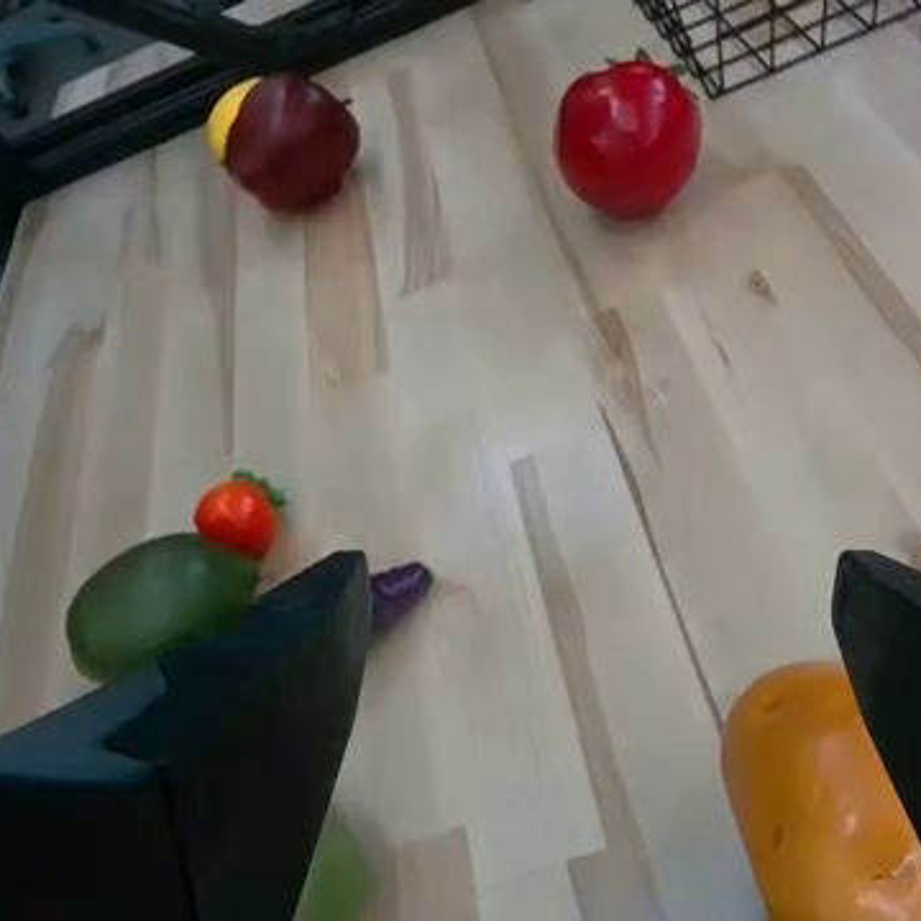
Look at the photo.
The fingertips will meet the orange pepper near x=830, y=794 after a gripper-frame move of 6cm right, 9cm down and 6cm forward.
